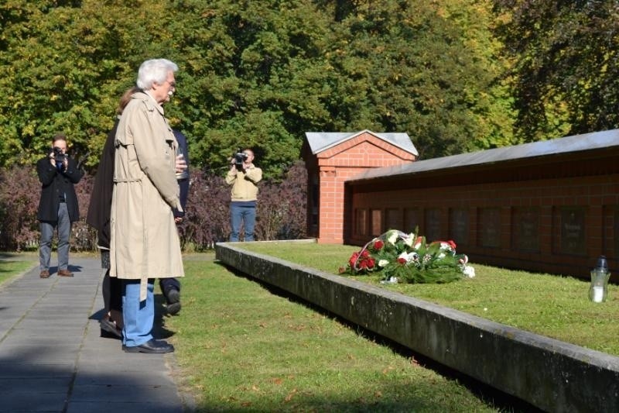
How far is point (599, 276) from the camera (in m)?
7.844
